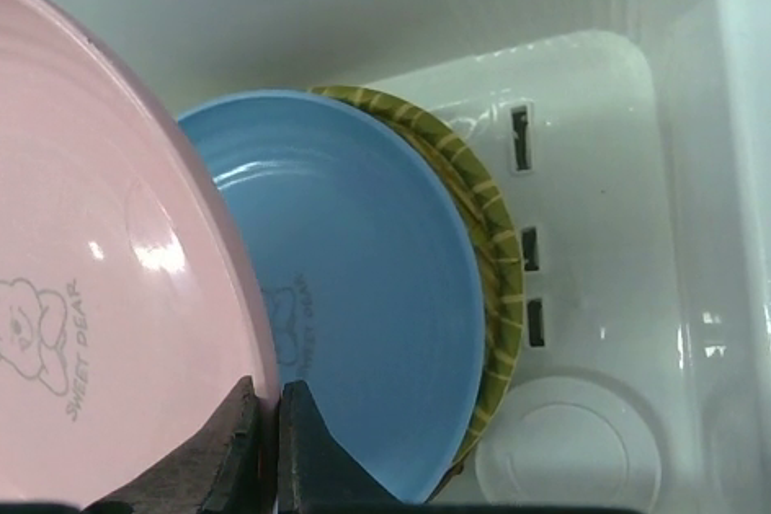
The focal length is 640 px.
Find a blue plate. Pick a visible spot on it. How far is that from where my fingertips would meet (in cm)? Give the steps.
Where the fingertips would meet: at (271, 394), depth ≈ 14.9 cm
Blue plate: at (353, 232), depth ≈ 26.2 cm
Forward = object depth - fingertip depth = 26.2 - 14.9 = 11.3 cm
Right of the fingertips ≈ 2.9 cm
Down from the fingertips ≈ -5.2 cm
Straight-line distance = √(forward² + right² + down²) = √(11.3² + 2.9² + (-5.2)²) = 12.8 cm
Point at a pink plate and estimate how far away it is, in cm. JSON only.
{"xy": [12, 297], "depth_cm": 19.0}
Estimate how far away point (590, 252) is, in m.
0.264
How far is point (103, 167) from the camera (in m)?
0.159
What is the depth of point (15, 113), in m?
0.167
